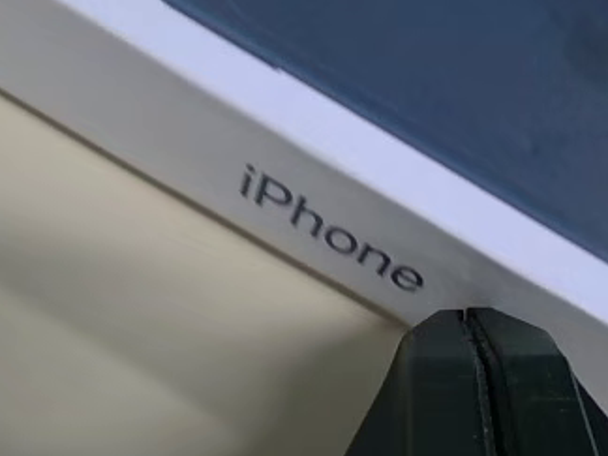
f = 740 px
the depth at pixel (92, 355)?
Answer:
9.4 centimetres
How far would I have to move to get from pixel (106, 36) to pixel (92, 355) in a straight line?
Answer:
3.8 centimetres
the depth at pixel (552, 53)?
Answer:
10.7 centimetres
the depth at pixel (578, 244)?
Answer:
8.9 centimetres
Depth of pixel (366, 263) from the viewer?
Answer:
9.7 centimetres
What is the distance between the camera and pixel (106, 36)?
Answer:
9.0 centimetres
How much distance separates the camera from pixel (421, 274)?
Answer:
9.3 centimetres
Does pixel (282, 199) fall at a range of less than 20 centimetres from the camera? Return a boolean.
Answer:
true
